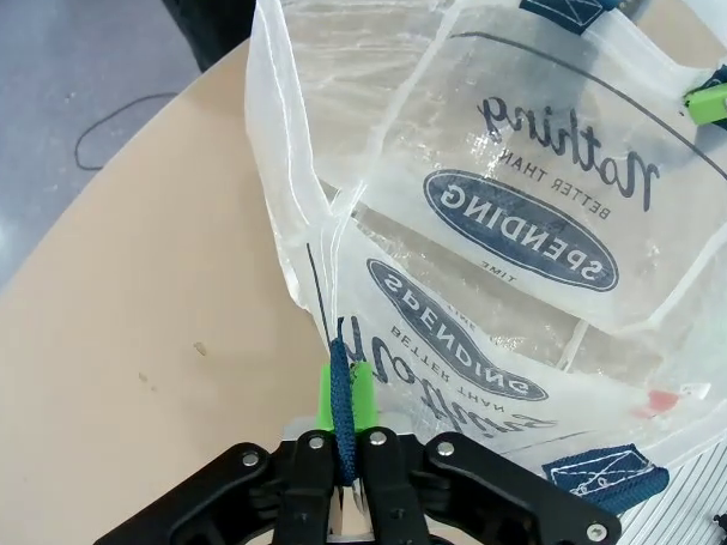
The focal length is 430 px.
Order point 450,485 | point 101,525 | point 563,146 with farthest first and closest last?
point 101,525
point 563,146
point 450,485

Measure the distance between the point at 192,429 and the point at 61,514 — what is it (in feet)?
0.597

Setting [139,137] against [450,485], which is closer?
[450,485]

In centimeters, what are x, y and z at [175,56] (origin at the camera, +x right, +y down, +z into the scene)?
(-70.6, -81.2, 138.7)

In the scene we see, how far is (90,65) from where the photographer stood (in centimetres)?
137.5

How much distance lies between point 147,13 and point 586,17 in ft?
6.240

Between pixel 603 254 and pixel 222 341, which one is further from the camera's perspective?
pixel 222 341

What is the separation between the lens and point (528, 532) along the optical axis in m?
0.077

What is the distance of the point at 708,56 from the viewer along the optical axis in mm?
449

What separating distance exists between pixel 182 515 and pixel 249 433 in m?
0.271

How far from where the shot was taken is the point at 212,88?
375 millimetres

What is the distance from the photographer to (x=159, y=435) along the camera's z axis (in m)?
0.324

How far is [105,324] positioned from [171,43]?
1499 mm

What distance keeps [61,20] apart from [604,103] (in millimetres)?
2251

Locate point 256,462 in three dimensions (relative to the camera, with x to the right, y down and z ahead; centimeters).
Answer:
(-2.6, 4.6, 9.5)

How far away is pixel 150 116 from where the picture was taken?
133.6 cm

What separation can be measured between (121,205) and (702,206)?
0.436 metres

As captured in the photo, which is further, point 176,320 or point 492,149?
point 176,320

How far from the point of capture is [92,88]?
1.356m

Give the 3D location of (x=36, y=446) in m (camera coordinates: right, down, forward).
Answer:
(-0.317, 0.161, 0.309)

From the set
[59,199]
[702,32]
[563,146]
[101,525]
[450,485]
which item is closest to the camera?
[450,485]

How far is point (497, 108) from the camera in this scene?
0.616ft

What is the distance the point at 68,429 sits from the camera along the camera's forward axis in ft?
1.037
